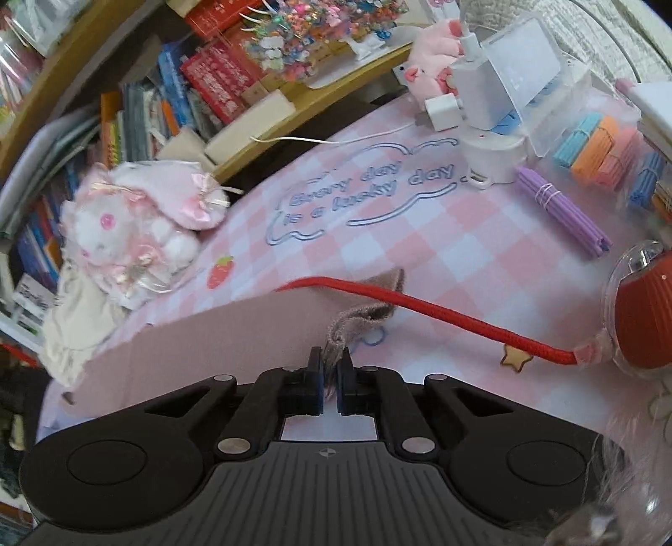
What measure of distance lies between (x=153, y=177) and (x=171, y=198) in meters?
0.034

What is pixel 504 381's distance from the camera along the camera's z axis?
0.400ft

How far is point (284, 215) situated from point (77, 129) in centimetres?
34.8

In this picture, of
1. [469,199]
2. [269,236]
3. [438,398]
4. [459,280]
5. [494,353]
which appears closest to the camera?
[438,398]

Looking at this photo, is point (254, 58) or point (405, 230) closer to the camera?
point (405, 230)

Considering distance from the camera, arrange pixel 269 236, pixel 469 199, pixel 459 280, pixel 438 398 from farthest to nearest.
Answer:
pixel 269 236 → pixel 469 199 → pixel 459 280 → pixel 438 398

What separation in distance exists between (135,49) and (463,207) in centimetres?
50.8

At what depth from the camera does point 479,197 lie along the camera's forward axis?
7.30 inches

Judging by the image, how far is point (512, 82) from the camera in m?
0.134

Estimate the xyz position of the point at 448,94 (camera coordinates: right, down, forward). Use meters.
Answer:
(0.110, -0.163, 0.227)

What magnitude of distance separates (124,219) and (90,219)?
0.154 feet

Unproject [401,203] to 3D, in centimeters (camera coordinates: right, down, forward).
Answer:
(5.6, -5.5, 22.1)

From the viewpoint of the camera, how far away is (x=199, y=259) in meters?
0.347

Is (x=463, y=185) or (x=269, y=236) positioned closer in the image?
(x=463, y=185)

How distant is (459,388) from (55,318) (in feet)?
2.141

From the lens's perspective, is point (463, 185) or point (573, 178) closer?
point (573, 178)

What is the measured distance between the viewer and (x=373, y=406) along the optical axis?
0.088 metres

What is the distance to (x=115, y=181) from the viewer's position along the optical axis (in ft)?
0.928

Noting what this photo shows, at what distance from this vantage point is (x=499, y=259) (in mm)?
155

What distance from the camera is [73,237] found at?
290 mm

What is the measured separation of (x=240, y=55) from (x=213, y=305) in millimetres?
317

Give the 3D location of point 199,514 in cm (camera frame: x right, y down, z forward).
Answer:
(-2.0, 3.7, 3.6)

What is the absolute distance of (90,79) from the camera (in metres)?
0.307
